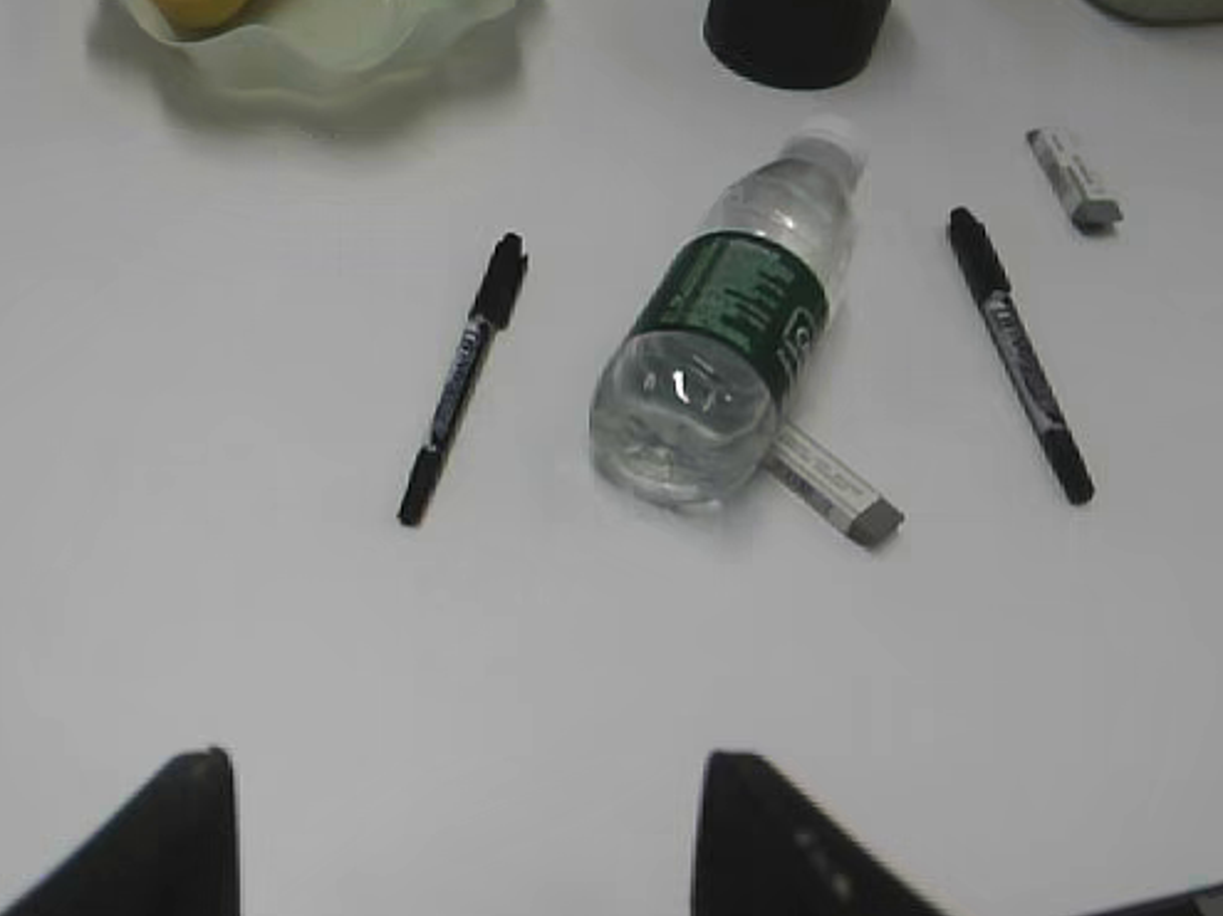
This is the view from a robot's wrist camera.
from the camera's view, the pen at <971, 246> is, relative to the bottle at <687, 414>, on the right.
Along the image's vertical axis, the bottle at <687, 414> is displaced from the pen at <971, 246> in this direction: down.
